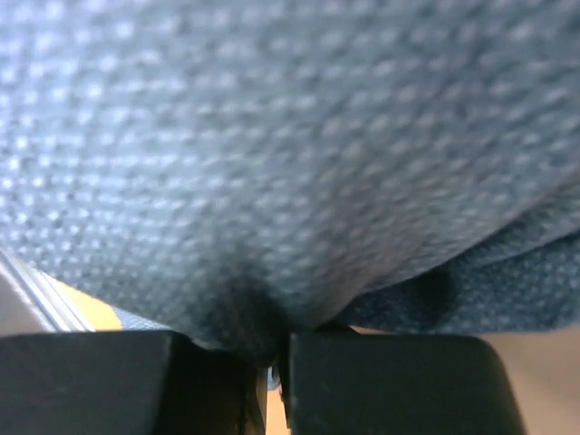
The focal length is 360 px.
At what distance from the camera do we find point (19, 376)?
0.104 ft

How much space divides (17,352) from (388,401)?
0.112 feet

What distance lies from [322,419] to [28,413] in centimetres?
2.5

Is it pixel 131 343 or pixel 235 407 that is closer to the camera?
pixel 131 343

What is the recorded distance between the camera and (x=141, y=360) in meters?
0.033

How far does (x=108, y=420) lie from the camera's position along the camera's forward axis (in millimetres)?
29

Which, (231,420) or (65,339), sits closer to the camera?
(65,339)

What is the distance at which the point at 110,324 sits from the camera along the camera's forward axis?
0.899ft

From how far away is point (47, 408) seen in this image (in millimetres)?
30

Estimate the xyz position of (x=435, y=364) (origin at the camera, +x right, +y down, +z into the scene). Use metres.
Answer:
(0.013, 0.013, 0.032)

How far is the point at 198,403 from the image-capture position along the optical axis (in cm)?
4.0

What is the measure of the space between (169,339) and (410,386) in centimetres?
2.2

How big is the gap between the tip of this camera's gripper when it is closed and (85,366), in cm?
11.8

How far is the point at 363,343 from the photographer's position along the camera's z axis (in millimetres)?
34

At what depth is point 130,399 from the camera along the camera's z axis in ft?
0.100

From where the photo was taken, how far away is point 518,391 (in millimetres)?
121

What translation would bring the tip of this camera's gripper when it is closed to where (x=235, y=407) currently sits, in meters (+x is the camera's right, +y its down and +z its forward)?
(-0.004, 0.011, -0.091)

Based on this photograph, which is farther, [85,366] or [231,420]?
[231,420]

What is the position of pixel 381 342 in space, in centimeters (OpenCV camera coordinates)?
(0.9, 1.2, 3.4)

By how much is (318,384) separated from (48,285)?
0.372m

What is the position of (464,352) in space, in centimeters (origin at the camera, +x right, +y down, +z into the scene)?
(1.6, 1.2, 3.3)
